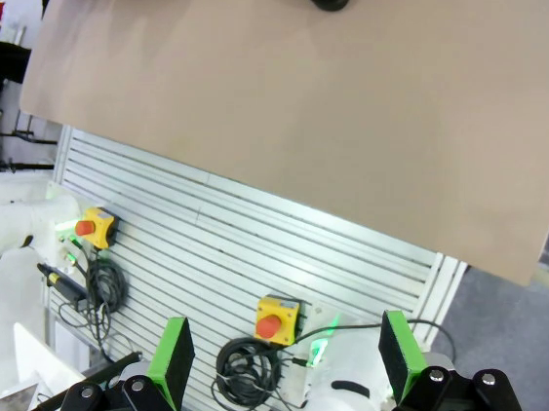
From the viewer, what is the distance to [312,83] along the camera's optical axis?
505mm

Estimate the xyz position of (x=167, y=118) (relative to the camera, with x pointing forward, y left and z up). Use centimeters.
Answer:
(59.4, 18.9, 15.5)

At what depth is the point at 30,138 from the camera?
1.998 metres

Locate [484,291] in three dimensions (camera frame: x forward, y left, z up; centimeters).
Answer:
(118.3, -81.6, -32.9)

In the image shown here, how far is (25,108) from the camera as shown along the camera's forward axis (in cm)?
75.4

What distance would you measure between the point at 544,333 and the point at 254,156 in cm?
140.8

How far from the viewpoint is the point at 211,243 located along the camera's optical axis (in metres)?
0.735

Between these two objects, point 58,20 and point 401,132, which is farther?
point 58,20

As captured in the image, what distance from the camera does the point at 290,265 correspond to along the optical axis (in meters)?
0.677

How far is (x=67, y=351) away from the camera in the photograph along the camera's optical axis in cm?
129.1

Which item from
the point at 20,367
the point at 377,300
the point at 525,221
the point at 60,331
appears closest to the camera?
the point at 525,221

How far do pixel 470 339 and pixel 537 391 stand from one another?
0.479 meters

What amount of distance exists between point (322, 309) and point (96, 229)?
551mm

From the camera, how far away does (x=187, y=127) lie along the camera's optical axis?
58.0 cm

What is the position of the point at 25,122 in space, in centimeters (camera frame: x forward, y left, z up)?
(204.6, 177.3, 61.4)

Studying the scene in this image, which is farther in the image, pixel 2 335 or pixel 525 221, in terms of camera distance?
pixel 2 335

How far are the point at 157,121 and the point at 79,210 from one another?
1.404 feet

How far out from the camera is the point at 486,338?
1183 millimetres

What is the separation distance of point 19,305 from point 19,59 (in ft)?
4.477

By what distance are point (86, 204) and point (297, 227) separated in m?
0.581

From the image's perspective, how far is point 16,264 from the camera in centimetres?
109.8

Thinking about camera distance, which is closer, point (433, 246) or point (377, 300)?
point (433, 246)

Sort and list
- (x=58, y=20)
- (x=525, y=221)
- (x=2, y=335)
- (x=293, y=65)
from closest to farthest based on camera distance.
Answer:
(x=525, y=221)
(x=293, y=65)
(x=58, y=20)
(x=2, y=335)
